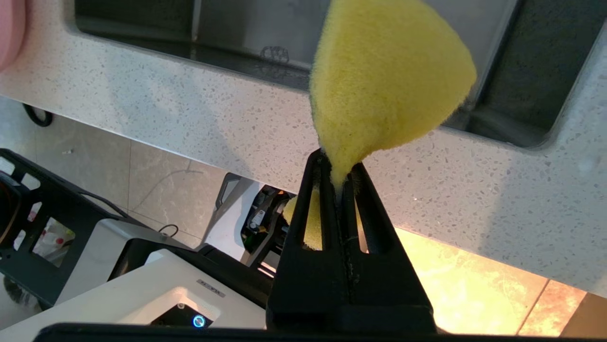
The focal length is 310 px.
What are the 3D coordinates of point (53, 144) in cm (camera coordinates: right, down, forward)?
(-130.2, -13.7, 156.7)

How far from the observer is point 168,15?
46.8 cm

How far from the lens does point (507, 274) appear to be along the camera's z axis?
1108 mm

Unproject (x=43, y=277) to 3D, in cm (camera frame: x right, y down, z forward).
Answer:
(-36.2, 14.8, 42.0)

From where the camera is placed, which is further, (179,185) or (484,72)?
(179,185)

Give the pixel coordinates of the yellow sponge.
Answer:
[389,80]

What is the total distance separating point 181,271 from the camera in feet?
1.27

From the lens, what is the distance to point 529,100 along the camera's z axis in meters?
0.30

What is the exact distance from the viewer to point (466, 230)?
0.27 meters

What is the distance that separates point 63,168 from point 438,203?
1.90 metres

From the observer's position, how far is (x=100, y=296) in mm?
275

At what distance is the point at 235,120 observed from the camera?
0.31 meters

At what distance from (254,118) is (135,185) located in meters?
1.41

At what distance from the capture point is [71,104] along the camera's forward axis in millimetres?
361

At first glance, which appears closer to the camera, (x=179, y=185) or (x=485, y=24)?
(x=485, y=24)

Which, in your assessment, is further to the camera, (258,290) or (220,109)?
(258,290)

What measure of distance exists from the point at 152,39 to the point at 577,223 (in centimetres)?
53.0

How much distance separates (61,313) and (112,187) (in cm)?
148.7
